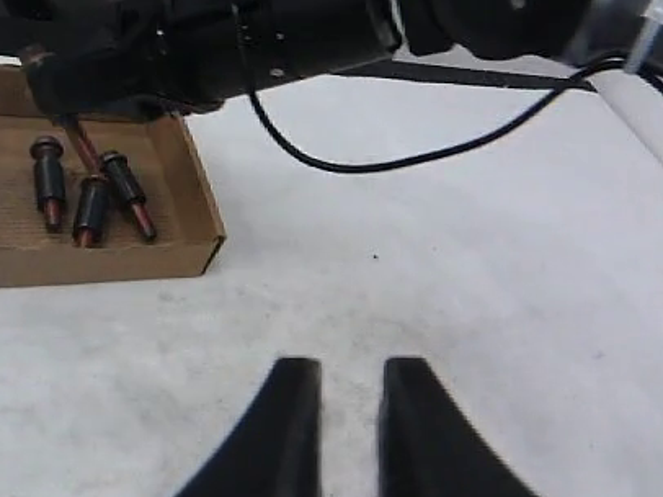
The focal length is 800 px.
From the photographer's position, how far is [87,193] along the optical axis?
1.698 ft

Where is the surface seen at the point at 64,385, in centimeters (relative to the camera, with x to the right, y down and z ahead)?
(-14.4, 7.3, 44.6)

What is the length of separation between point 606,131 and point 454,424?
0.90 metres

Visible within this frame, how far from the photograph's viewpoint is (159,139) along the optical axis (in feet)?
1.91

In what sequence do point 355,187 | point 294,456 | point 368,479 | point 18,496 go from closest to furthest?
point 294,456 → point 18,496 → point 368,479 → point 355,187

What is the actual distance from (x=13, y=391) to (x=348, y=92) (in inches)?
16.80

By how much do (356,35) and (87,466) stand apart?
0.26 meters

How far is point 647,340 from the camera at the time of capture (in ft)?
2.25

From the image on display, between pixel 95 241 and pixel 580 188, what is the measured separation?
1.657ft

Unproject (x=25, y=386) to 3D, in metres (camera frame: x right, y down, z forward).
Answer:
(-0.162, 0.072, 0.436)

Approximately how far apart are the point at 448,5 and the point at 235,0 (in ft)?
0.33

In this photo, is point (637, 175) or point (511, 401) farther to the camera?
point (637, 175)

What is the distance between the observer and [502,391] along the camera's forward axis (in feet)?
1.90

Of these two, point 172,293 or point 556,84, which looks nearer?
point 172,293

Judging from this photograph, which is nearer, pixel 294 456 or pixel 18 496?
pixel 294 456

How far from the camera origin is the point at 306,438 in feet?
0.31

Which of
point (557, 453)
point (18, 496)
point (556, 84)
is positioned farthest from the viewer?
point (556, 84)

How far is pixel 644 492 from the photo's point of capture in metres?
0.57

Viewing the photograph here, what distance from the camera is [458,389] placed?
0.56 m

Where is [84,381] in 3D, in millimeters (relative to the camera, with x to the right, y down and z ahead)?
(-135, 72, 451)

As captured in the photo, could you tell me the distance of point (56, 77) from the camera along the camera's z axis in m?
0.41

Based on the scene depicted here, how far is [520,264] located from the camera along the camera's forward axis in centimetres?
68.5

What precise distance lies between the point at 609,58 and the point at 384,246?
0.30 m
